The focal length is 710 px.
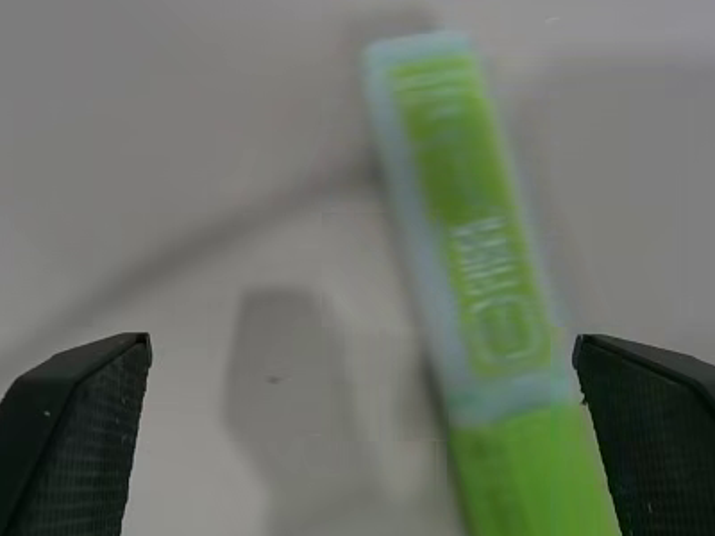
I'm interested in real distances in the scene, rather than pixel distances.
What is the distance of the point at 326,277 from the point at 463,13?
79 mm

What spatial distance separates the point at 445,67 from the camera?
17.1 centimetres

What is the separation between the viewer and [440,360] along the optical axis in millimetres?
160

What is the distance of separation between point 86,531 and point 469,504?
0.100 m

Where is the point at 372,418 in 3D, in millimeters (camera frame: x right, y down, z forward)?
(3, 36, 165)

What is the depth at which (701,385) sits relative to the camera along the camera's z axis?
0.248 feet

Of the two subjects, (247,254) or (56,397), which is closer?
(56,397)

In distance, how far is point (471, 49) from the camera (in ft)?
0.593

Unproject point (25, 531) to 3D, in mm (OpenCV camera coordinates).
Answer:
(-29, 23, 59)

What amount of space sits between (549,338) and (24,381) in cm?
11.4

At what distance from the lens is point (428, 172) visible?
16.4cm

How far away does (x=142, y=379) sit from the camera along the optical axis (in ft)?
0.331

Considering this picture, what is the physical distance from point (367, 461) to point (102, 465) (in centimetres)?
9.2

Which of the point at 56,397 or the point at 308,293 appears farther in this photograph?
the point at 308,293

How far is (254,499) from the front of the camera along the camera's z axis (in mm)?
158

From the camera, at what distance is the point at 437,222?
6.37 inches

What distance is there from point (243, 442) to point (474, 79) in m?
0.101

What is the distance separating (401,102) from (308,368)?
6.6 centimetres

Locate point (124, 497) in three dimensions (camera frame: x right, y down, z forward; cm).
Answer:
(-3.1, 3.0, 9.0)

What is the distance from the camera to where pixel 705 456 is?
7.3 centimetres
